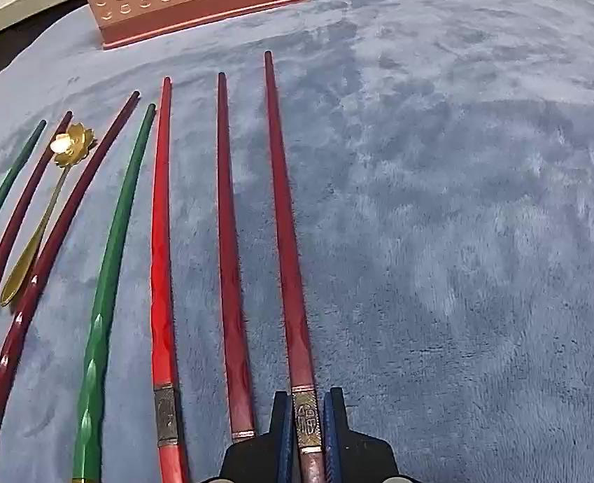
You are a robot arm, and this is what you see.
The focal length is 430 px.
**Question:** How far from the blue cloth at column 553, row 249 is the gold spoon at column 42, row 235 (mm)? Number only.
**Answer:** 222

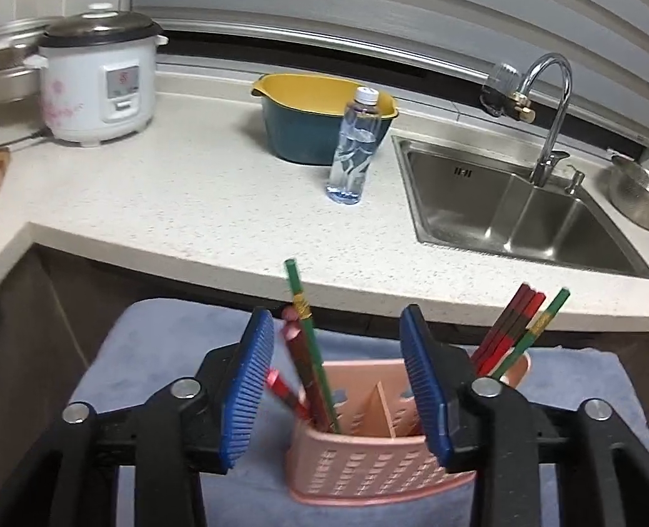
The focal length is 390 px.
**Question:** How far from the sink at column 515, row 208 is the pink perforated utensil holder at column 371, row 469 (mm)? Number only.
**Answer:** 854

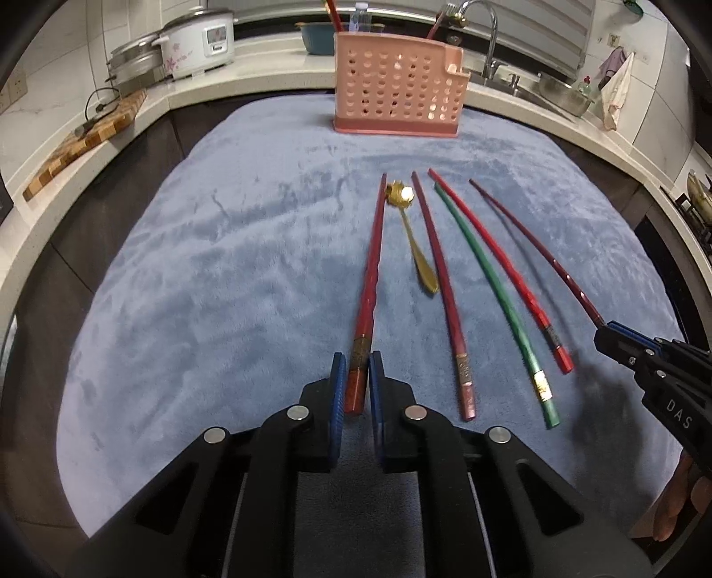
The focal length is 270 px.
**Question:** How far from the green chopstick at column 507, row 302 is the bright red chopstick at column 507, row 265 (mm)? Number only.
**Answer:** 38

